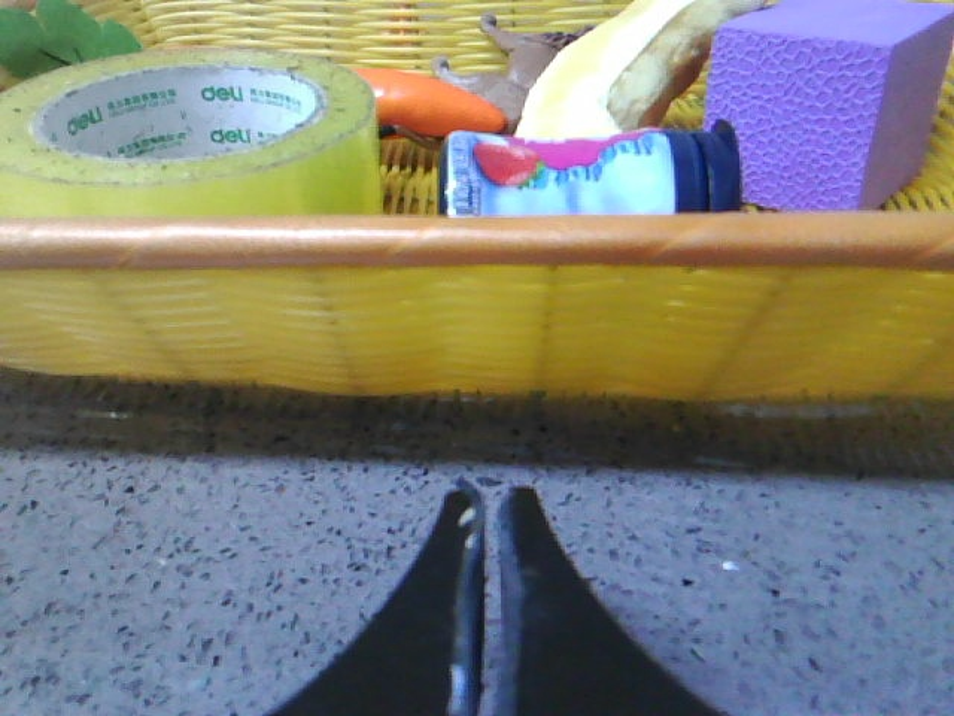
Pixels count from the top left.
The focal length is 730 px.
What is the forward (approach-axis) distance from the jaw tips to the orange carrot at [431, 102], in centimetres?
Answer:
21.0 centimetres
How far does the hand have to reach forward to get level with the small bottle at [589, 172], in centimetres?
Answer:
10.2 centimetres
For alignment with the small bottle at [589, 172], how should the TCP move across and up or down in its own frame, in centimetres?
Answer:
right 3.0 centimetres / up 4.5 centimetres
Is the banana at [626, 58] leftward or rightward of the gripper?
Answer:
right
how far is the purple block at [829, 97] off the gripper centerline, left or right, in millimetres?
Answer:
right 113 millimetres
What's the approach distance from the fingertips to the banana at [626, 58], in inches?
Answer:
7.6 inches
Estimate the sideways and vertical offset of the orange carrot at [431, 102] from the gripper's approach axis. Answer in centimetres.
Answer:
left 1.8 centimetres / up 5.8 centimetres
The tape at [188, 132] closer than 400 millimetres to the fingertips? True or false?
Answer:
true
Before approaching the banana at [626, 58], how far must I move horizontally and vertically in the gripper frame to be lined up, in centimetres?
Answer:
right 5.6 centimetres / up 7.4 centimetres
